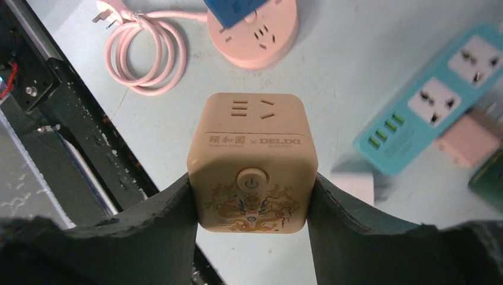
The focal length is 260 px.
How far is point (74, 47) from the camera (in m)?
0.361
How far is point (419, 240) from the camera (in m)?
0.043
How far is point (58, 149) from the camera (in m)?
0.361
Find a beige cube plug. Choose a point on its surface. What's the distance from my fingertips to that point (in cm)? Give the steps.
Where the fingertips would meet: pixel (252, 173), depth ~ 14.9 cm
Beige cube plug: pixel (252, 160), depth ~ 10.4 cm
Ahead = object depth - fingertip depth = 10.4 - 14.9 = -4.5 cm
Right of the fingertips ~ 0.0 cm
Down from the fingertips ~ -1.1 cm
Total distance = sqrt(ahead**2 + right**2 + down**2) = sqrt((-4.5)**2 + 0.0**2 + (-1.1)**2) = 4.6 cm
